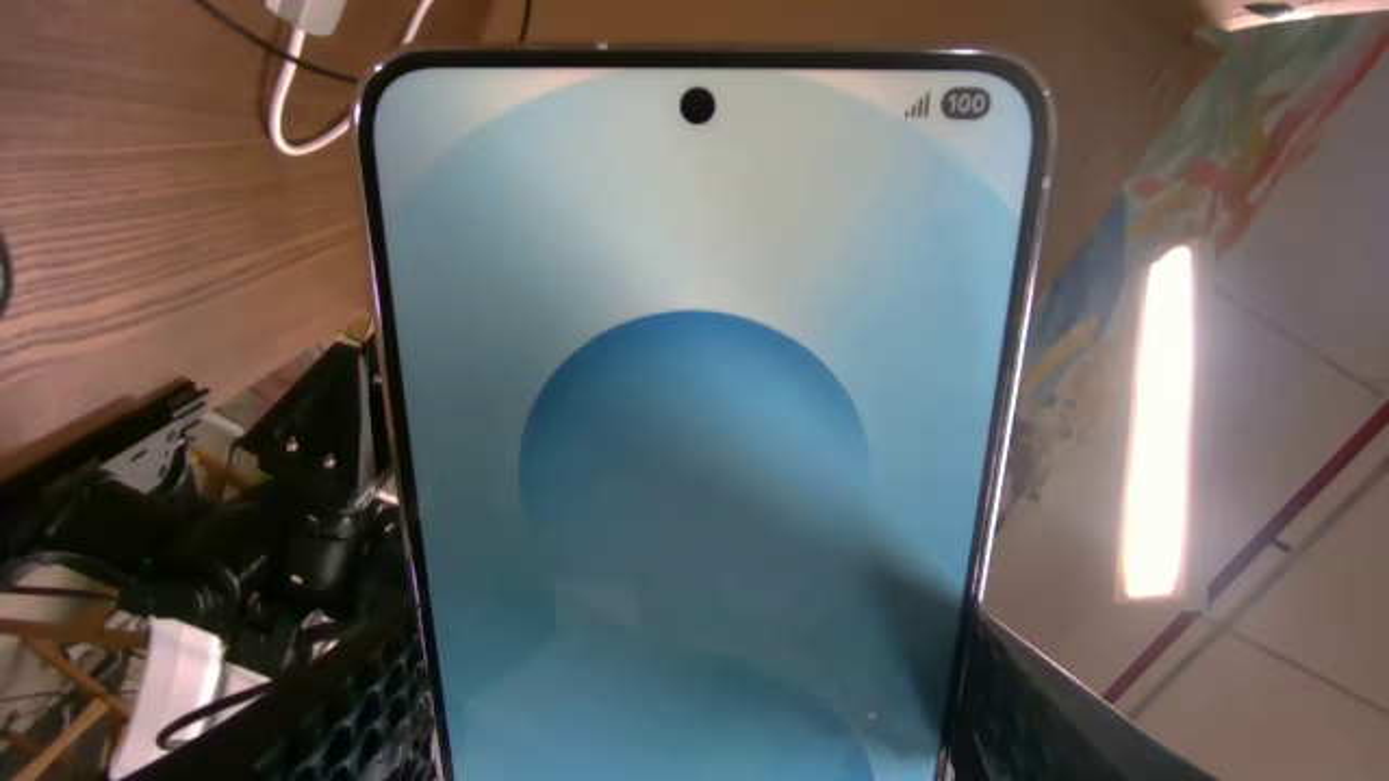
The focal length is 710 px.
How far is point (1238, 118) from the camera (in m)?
2.765
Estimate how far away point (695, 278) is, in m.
0.076
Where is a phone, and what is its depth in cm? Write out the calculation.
Position in the image: (702, 239)
Edges: (391, 413), (1008, 417)
Size in pixels = √((1008 - 391)² + (417 - 413)²) = 617 px
Actual size ≈ 7.1 cm
Distance from the camera = focal length × actual size / size in pixels = 710 × 7.1 / 617 = 8.2 cm
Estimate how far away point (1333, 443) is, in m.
2.515
